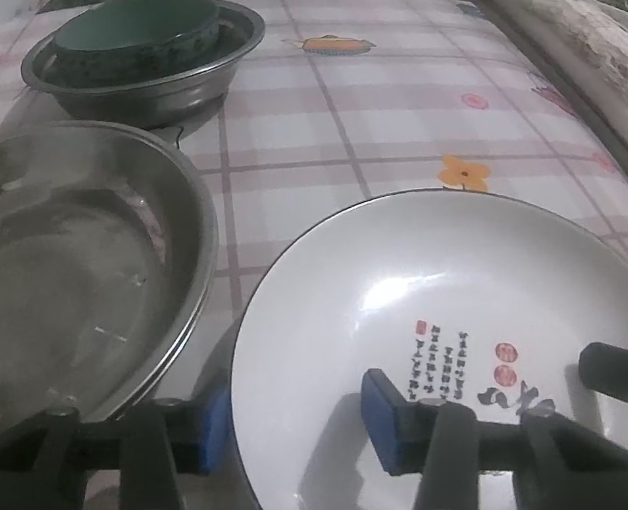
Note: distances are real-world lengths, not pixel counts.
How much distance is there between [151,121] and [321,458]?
227mm

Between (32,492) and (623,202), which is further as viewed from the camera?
(623,202)

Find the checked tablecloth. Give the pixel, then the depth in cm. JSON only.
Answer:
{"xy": [361, 106], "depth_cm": 32.8}

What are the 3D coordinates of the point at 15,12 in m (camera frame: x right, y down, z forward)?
(-1.222, -1.014, 1.572)

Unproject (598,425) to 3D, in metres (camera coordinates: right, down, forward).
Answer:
(0.114, 0.067, 0.164)

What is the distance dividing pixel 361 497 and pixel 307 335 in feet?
0.198

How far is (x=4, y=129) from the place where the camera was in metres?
0.297

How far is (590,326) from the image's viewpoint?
0.620ft

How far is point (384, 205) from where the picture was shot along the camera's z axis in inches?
8.03

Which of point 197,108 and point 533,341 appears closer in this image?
point 533,341

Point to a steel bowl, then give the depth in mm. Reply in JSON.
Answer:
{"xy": [190, 93], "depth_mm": 280}

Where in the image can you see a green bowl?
(138, 34)

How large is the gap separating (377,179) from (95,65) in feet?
0.588

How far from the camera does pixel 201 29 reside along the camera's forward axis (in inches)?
10.95

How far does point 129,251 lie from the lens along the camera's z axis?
0.219 metres

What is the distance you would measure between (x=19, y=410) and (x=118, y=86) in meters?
0.191

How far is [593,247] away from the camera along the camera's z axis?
19.6cm

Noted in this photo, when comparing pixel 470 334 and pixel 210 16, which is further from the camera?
pixel 210 16

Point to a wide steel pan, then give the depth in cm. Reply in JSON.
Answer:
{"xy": [6, 270], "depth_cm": 20.6}

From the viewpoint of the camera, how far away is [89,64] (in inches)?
10.05

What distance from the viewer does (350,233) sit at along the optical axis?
197 mm
